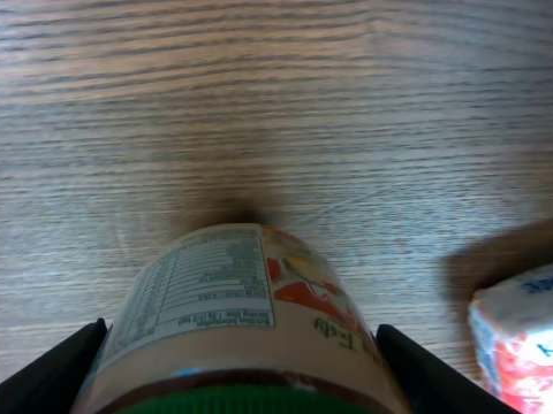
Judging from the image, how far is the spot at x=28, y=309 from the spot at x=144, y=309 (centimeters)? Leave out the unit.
9
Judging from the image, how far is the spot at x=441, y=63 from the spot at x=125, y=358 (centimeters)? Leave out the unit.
11
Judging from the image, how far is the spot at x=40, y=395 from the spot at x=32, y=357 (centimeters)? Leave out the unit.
11
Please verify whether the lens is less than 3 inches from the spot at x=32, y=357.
nope
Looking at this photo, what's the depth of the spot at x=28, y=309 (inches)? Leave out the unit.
5
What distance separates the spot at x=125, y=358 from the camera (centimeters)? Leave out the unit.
6
